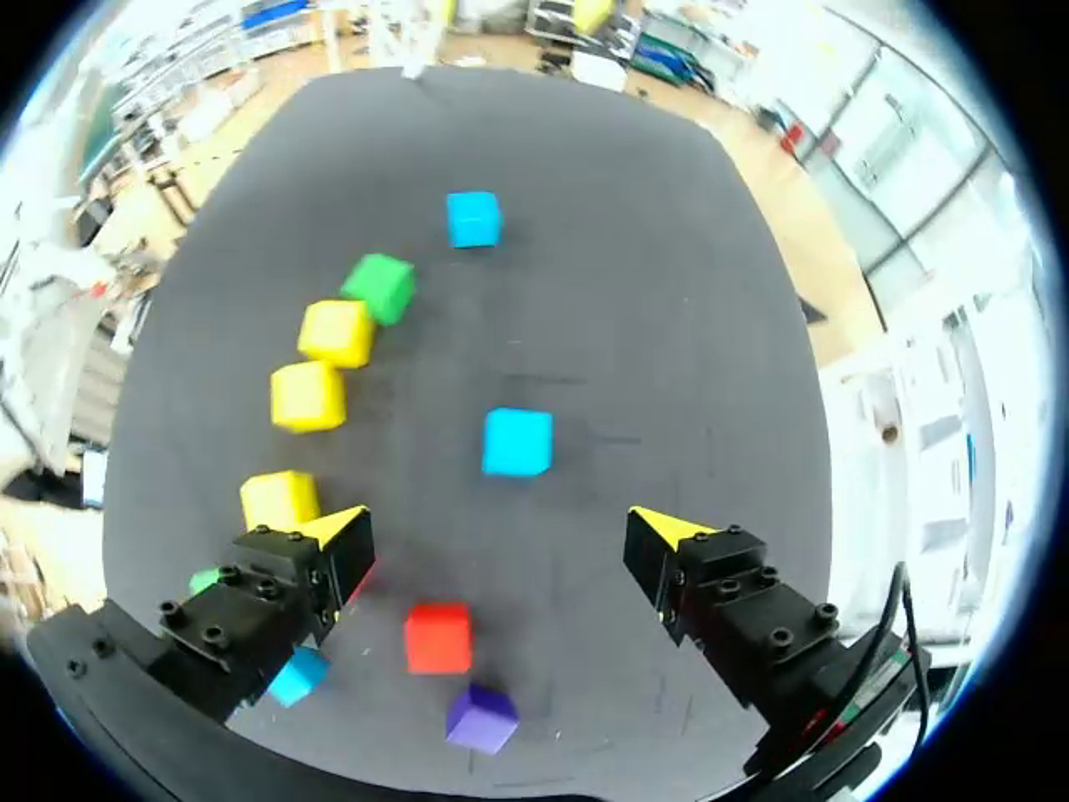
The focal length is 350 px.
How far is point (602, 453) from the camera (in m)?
0.21
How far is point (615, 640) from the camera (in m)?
0.17
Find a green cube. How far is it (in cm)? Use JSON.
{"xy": [379, 279], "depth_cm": 19.5}
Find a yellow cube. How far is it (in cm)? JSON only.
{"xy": [306, 388], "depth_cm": 16.7}
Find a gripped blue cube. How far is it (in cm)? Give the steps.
Position in the image: (518, 435)
Endpoints: (485, 441), (552, 445)
Apparent span = √((552 - 485)² + (445 - 441)²) = 67 px
True span ≈ 3.4 cm
Depth = focal length · true span / apparent span = 350 · 3.4 / 67 = 17.8 cm
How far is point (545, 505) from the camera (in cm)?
19.6
